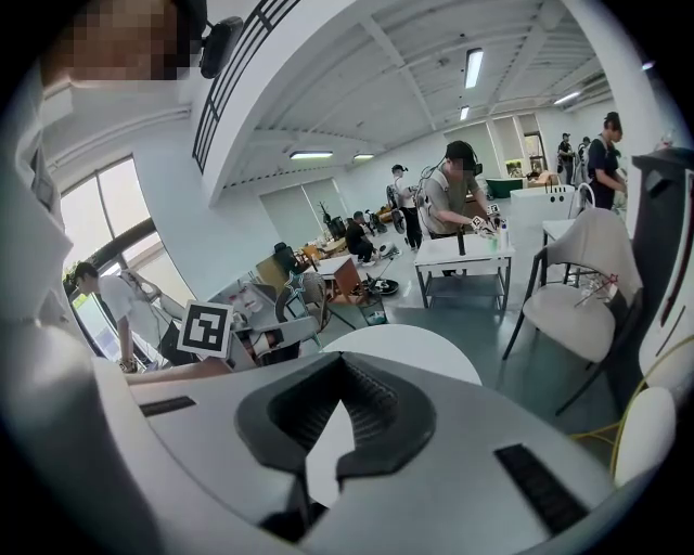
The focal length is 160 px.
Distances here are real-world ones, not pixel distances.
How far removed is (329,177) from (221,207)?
3688mm

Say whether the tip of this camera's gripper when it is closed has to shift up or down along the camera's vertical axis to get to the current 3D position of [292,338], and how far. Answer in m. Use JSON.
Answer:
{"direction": "down", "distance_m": 0.047}

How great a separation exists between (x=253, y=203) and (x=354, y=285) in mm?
3447

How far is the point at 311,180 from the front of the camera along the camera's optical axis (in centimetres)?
497.3

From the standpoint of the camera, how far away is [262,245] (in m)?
3.845

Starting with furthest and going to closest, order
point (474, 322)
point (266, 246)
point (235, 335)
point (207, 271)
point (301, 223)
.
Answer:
point (301, 223) → point (266, 246) → point (207, 271) → point (474, 322) → point (235, 335)

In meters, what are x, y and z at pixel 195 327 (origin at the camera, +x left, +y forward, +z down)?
(0.182, 0.153, 0.071)

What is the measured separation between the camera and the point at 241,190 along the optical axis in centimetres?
340.7

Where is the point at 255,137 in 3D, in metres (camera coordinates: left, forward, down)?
(1.270, 1.783, -1.908)

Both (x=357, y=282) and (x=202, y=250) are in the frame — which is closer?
(x=357, y=282)

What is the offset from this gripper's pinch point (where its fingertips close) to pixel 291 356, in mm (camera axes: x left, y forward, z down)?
(79, 133, 86)

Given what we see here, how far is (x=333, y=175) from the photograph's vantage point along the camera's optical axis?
5396 millimetres

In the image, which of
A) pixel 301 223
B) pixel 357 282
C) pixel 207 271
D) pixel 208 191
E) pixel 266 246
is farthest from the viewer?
pixel 301 223

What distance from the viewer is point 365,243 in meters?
3.421

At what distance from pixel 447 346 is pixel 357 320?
4.146 feet

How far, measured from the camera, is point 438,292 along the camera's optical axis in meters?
1.303

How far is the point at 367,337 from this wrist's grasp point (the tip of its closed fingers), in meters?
0.467

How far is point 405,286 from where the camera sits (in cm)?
230.3

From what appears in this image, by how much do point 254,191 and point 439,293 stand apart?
14.772ft

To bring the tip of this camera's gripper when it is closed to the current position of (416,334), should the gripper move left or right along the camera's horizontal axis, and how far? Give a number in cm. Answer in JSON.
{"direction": "right", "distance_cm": 22.8}

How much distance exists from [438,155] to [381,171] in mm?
1999

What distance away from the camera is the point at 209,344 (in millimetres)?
154

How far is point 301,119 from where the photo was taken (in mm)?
2040

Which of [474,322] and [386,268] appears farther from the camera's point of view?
[386,268]

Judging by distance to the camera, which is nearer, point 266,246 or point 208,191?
point 208,191

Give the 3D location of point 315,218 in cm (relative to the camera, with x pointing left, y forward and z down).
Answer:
(95.7, 518.6, -170.3)

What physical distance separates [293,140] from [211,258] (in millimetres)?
2865
